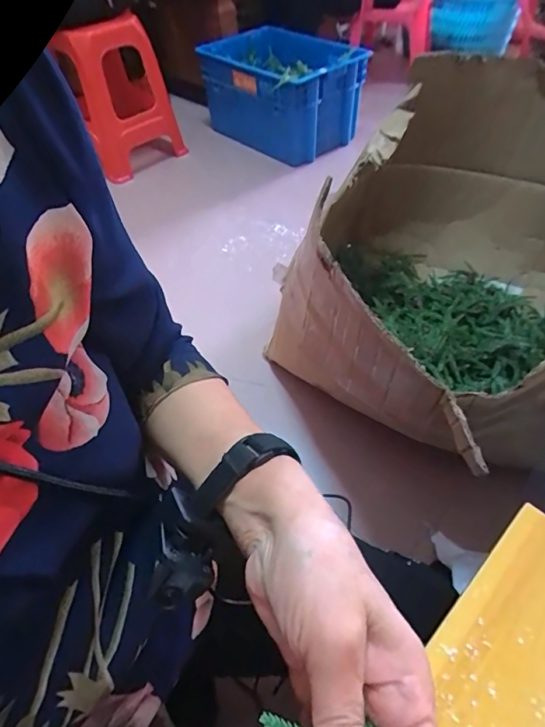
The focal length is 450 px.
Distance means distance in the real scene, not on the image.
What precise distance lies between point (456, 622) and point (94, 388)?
28.2cm

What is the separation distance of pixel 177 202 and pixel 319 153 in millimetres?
603

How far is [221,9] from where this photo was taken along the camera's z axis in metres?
1.56

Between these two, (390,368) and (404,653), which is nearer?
(404,653)

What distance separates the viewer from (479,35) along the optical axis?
1.51 m

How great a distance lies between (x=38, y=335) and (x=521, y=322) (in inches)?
45.21

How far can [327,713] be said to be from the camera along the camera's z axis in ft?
0.56

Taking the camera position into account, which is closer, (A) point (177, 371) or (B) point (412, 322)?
(A) point (177, 371)

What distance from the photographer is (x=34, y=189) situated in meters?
0.21

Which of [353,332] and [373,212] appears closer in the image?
[353,332]

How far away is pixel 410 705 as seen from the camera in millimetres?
174

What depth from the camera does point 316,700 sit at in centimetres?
17.4

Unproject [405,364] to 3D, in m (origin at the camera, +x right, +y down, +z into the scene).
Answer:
(0.163, 0.002, 0.548)

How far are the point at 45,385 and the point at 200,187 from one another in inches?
70.27

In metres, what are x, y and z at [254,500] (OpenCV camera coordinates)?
(-0.009, 0.072, 0.236)

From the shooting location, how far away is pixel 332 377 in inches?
30.89

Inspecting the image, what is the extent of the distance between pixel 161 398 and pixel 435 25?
211.6 centimetres

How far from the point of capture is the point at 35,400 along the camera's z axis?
0.700 ft

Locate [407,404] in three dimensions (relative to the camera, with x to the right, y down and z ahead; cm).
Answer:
(18.9, 5.7, 62.9)

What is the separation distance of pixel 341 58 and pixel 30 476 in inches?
70.02

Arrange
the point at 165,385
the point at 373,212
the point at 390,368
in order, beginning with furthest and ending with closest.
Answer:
the point at 373,212
the point at 390,368
the point at 165,385

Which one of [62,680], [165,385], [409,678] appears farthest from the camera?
[165,385]

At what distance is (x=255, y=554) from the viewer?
0.722 feet
